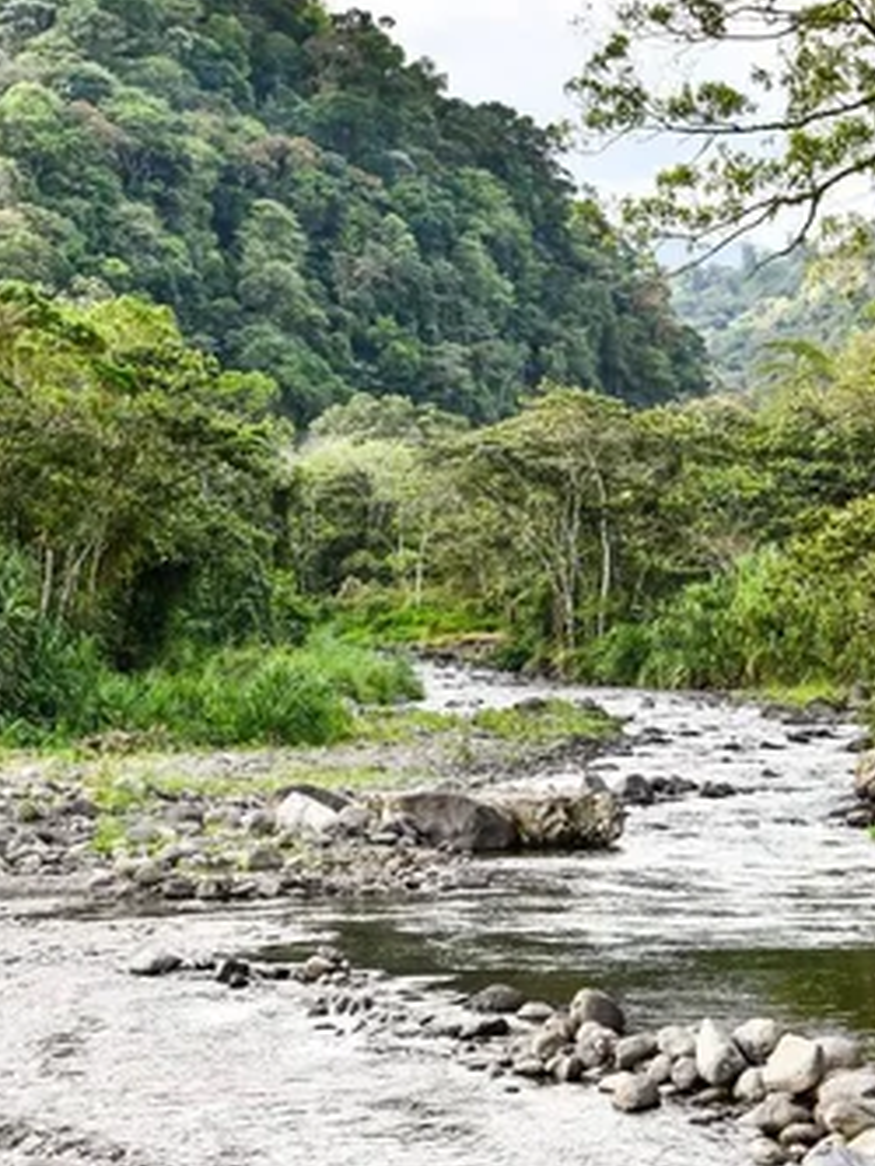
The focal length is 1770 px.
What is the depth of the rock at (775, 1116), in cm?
896.9
